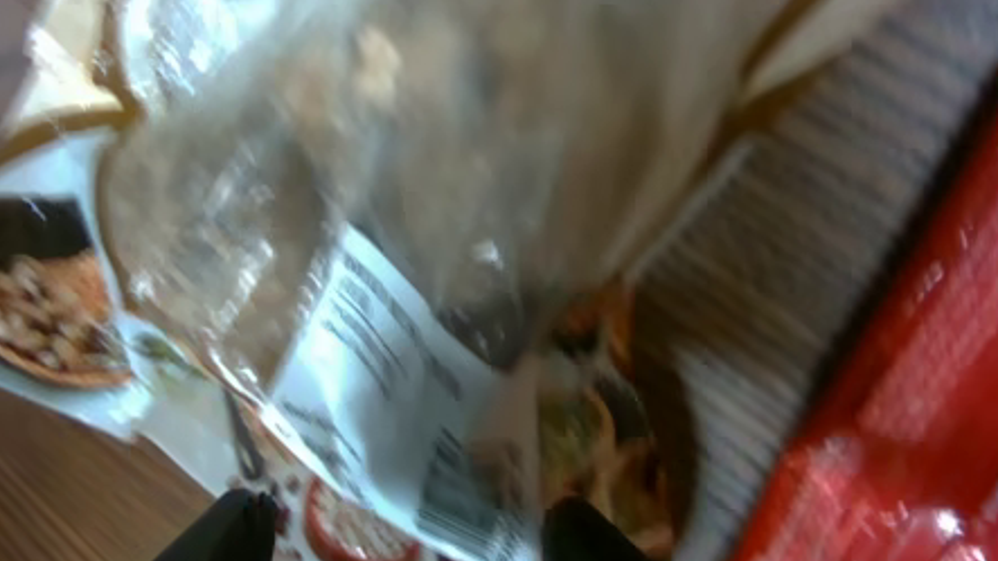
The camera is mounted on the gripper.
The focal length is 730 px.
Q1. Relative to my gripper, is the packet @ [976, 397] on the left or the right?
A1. right

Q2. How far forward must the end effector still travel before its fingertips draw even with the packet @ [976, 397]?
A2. 7 millimetres

